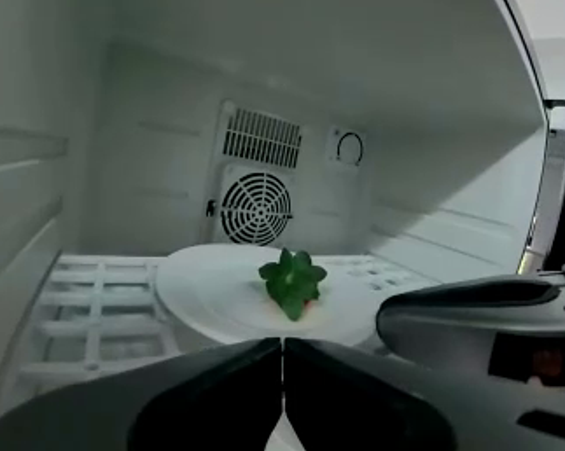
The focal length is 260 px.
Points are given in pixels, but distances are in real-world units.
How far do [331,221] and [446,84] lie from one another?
20.9cm

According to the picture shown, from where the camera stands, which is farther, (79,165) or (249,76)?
(249,76)

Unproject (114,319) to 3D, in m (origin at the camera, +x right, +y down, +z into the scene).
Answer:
(-0.088, 0.050, 0.122)

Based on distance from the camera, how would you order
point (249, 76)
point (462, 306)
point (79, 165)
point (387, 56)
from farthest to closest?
point (249, 76), point (79, 165), point (387, 56), point (462, 306)

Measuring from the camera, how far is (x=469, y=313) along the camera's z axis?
0.102 meters

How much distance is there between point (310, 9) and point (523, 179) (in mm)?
243

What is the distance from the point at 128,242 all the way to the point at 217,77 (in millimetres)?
169

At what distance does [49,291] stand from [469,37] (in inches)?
10.85

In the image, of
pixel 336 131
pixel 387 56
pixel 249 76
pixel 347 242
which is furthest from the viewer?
pixel 347 242

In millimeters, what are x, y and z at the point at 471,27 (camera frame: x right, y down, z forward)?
(99, -103, 99)

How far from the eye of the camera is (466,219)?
0.248 metres

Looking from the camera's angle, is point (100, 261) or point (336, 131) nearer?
point (100, 261)

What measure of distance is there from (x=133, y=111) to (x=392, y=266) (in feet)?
1.059

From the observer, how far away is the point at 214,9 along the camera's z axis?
0.418 feet

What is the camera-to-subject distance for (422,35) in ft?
0.392

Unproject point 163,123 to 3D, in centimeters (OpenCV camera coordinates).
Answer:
(-10.2, -8.7, 20.5)

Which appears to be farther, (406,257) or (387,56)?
(406,257)

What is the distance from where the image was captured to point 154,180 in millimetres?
214

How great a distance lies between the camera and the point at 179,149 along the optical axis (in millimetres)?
219

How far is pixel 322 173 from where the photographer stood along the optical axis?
1.019ft

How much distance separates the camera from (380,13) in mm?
110

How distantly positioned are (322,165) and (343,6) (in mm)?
202

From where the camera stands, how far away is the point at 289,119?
0.268 meters
